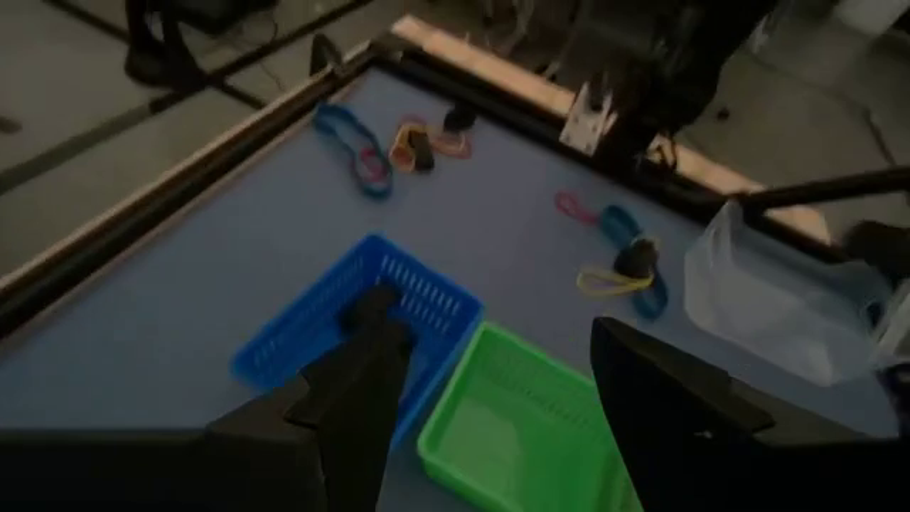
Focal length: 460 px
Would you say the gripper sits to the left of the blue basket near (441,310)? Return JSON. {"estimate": false}
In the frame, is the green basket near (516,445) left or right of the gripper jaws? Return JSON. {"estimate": "right"}
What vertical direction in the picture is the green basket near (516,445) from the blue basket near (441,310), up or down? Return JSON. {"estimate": "down"}
